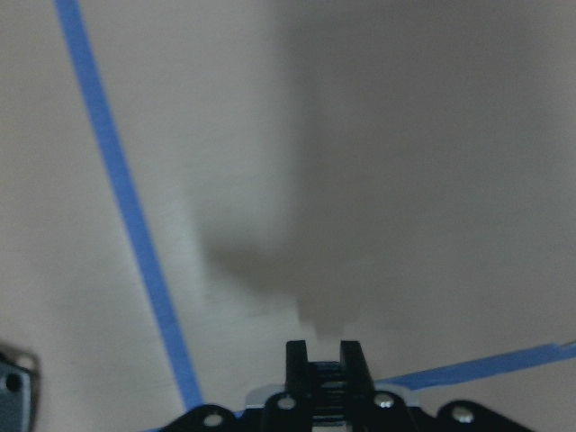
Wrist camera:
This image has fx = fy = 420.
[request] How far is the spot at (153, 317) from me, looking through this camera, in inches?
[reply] 7.3 in
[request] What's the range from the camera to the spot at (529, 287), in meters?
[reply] 0.188 m
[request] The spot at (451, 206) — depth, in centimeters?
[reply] 18.4 cm
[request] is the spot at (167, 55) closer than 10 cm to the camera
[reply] no
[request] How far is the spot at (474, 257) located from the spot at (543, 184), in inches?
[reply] 1.7 in
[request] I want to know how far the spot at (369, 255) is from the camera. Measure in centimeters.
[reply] 18.5 cm
